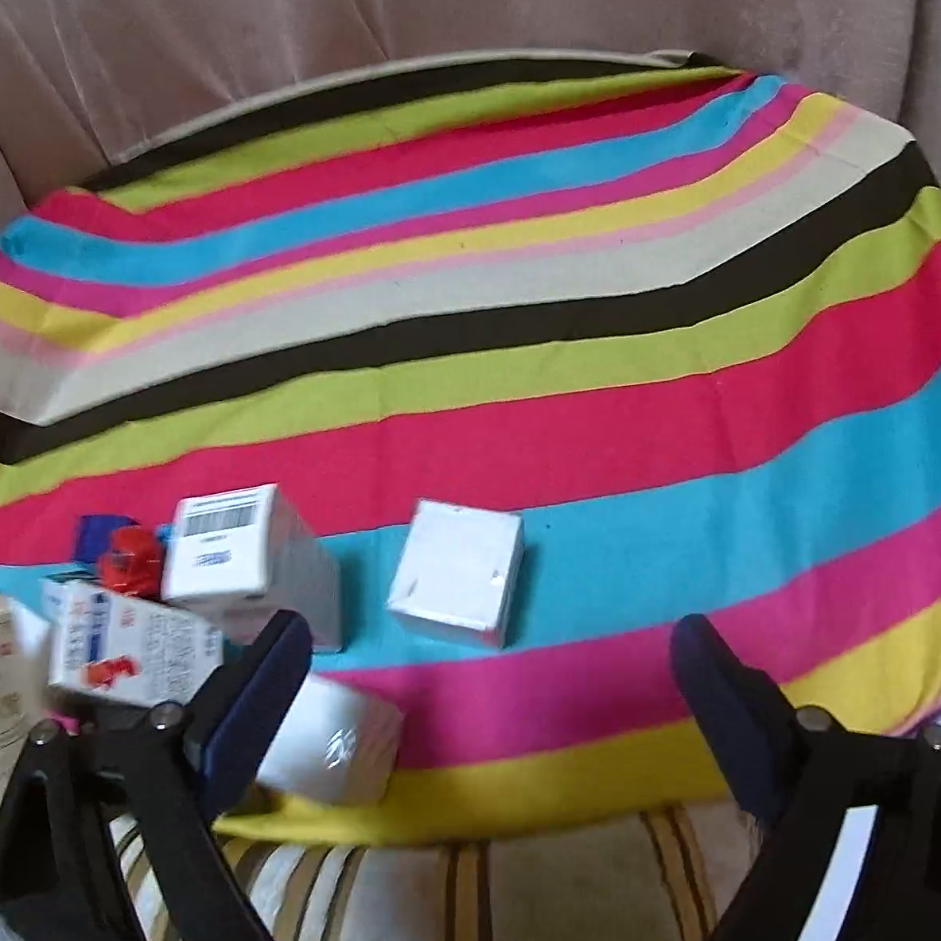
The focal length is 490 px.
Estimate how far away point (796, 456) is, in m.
0.204
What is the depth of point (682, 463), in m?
0.224
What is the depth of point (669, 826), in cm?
12.3
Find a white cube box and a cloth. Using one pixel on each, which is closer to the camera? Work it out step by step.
White cube box: at (460, 559), depth ≈ 16.9 cm
Cloth: at (676, 319), depth ≈ 28.4 cm
Comparison: 16.9 < 28.4
Closer to the camera: white cube box
